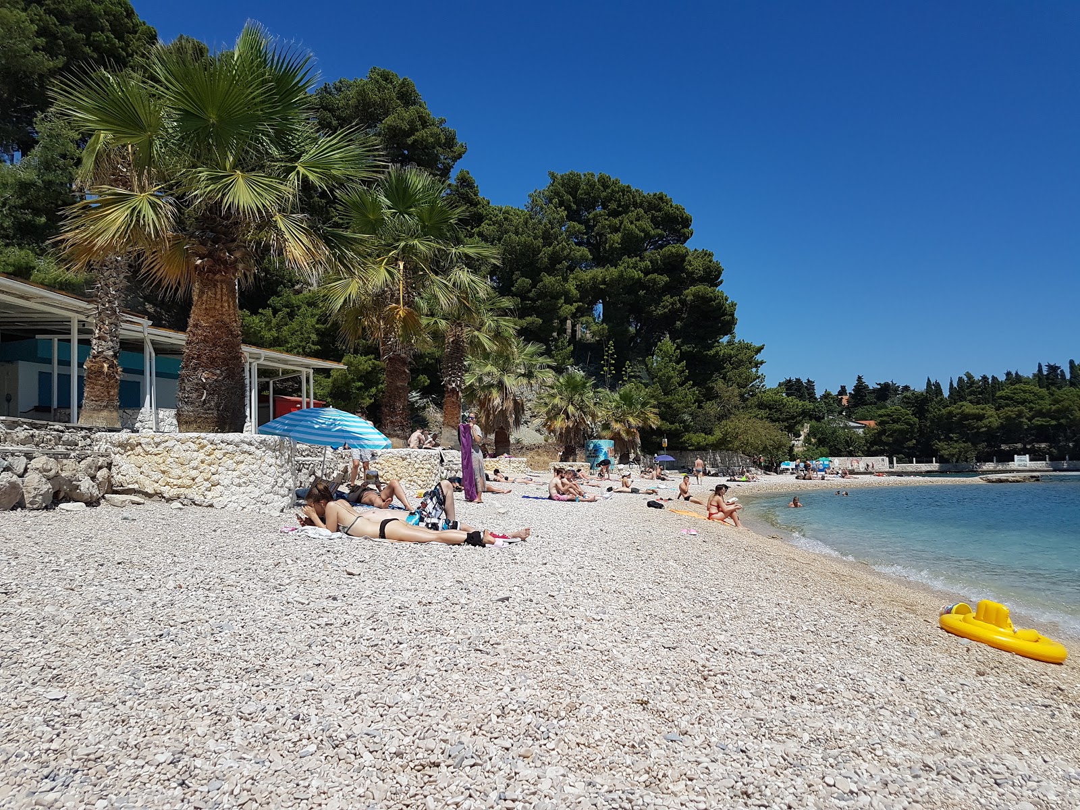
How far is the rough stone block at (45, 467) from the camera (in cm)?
730.1
